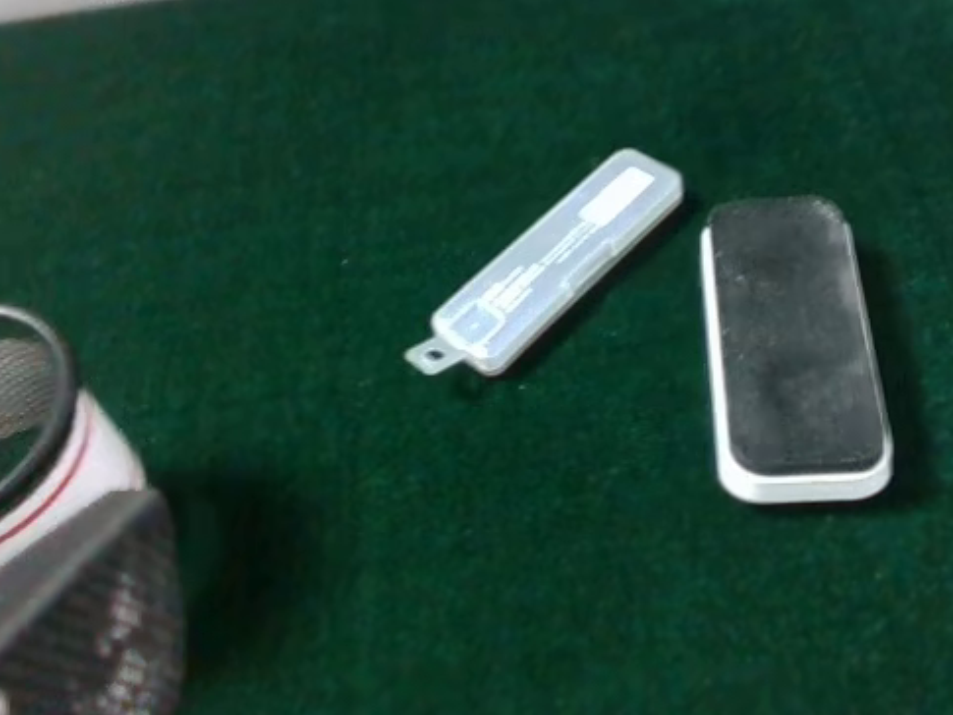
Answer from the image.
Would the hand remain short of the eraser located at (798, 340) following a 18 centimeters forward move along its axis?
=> yes
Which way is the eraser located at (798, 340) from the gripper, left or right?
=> right
